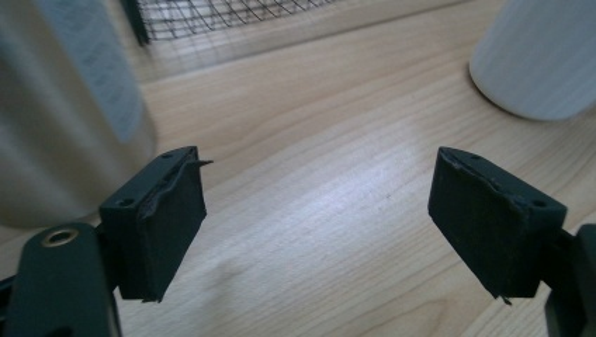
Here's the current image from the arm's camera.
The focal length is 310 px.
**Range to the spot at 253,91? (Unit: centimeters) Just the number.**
19.6

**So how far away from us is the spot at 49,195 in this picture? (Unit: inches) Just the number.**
4.7

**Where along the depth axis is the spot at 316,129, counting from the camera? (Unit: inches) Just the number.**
7.3

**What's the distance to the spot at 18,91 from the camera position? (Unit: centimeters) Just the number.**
8.6

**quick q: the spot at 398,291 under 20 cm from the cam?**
yes

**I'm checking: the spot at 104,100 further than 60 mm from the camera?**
yes

